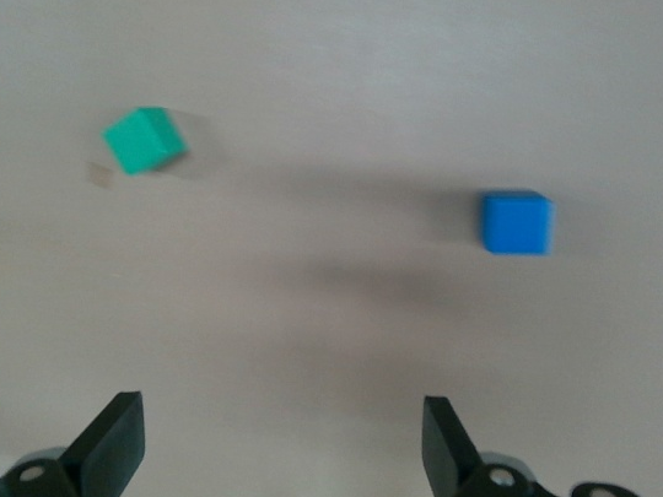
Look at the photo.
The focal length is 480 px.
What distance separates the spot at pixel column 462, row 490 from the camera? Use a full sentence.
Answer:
The distance between the lens and the spot at pixel column 462, row 490 is 10.5 centimeters.
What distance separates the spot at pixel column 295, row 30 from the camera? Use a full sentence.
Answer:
The distance between the lens and the spot at pixel column 295, row 30 is 43.8 centimeters.
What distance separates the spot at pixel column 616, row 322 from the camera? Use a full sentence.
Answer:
The distance between the lens and the spot at pixel column 616, row 322 is 47.7 centimeters.
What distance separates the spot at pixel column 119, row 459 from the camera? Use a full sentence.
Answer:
The distance between the lens and the spot at pixel column 119, row 459 is 13.4 centimeters.
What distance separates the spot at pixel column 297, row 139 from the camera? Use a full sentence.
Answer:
The distance between the lens and the spot at pixel column 297, row 139 is 46.8 centimeters.
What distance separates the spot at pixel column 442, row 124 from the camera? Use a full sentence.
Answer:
The distance between the lens and the spot at pixel column 442, row 124 is 44.5 centimeters.
